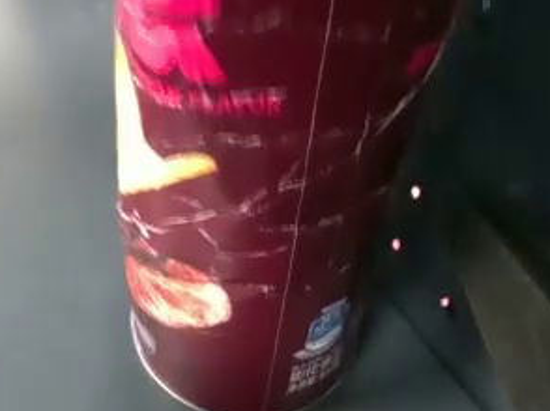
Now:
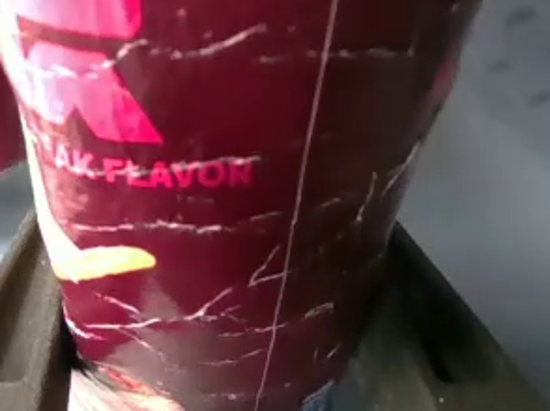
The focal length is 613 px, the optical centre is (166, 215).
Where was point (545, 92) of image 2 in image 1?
hidden
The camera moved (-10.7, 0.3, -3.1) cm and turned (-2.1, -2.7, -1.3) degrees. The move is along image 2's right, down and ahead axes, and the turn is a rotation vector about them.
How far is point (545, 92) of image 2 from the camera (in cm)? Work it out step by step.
Match in image 1: hidden, so can't triangulate
Estimated depth ≈ 25.0 cm
